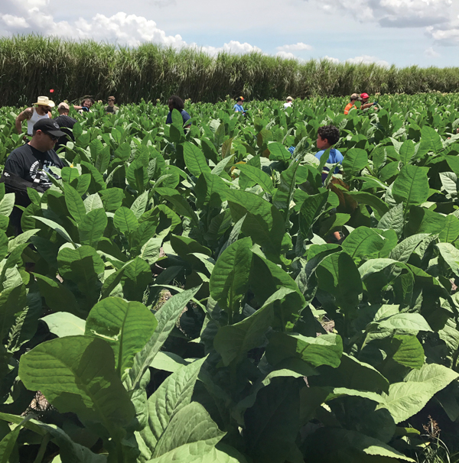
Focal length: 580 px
Is the point at (x=196, y=233) set back farther from the camera than the black baseball cap @ (x=48, y=127)?

no

How far is the point at (x=196, y=233) to the black baseball cap @ (x=48, y=127)?

~2.26 m

How far is the point at (x=265, y=224) from where the picture was taken?

~2.87 m

Please tell me the depth of the point at (x=117, y=324) as seen from the camera.

~2.38 m

If I'm looking through this camera, how far away is the point at (x=443, y=231)?

~3.04 m

How far does the point at (x=265, y=224) sit from the point at (x=443, y=231)?

~0.95 m

